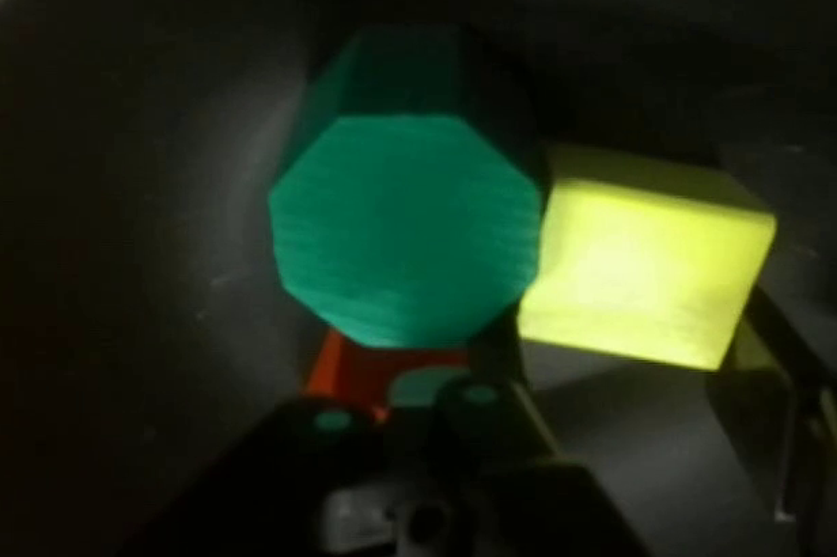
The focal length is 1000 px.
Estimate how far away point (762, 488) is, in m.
0.146
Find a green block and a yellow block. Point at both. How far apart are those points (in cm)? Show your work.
Green block: at (406, 228), depth ~ 13.8 cm
Yellow block: at (644, 277), depth ~ 15.4 cm
Offset in the image plane ~ 3.7 cm
Depth offset = 15.4 - 13.8 = 1.6 cm
Straight-line distance = sqrt(offset in the image plane**2 + depth offset**2) = sqrt(3.7**2 + 1.6**2) = 4.0 cm
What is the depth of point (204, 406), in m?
0.193
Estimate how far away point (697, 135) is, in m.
0.167
